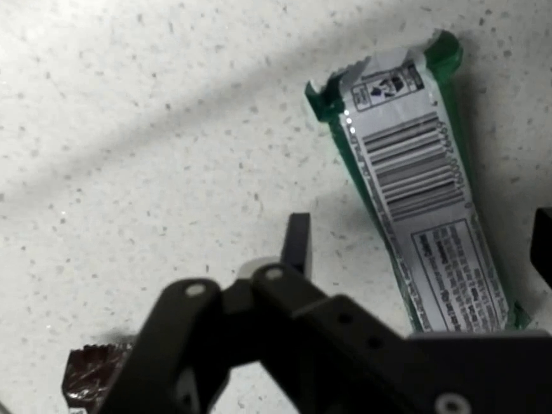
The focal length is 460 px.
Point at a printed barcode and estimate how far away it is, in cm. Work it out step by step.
Pixel: (416, 168)
Edges: (400, 123), (429, 211)
Span in pixels = sqrt((429 - 400)^2 + (211 - 123)^2) = 93 px
True span: about 3.1 cm
Depth = focal length * true span / span in pixels = 460 * 3.1 / 93 = 15.3 cm
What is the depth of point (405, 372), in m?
0.076
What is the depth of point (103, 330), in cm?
20.8
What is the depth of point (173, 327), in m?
0.096
